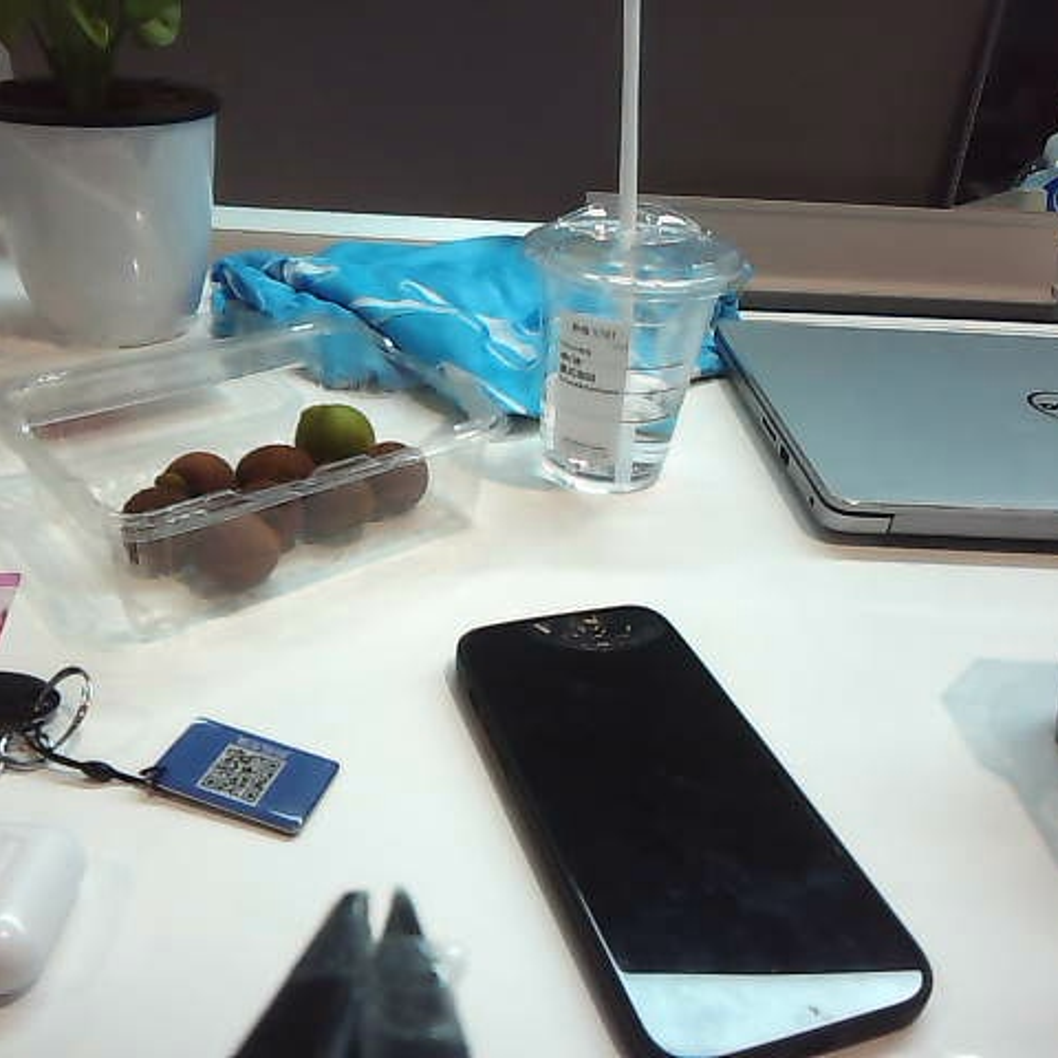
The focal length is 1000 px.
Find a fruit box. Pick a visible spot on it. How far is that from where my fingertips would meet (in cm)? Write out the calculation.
Where the fingertips would meet: at (375, 933), depth: about 9.5 cm
Fruit box: at (98, 428), depth: about 48.3 cm
Forward = object depth - fingertip depth = 48.3 - 9.5 = 38.8 cm
Right of the fingertips: about -17.1 cm
Down from the fingertips: about -8.8 cm
Straight-line distance = sqrt(forward^2 + right^2 + down^2) = sqrt(38.8^2 + (-17.1)^2 + (-8.8)^2) = 43.3 cm
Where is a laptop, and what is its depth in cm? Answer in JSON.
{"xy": [902, 430], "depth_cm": 49.0}
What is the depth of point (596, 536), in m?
0.43
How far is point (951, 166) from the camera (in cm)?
76.2
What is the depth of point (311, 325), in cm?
53.7
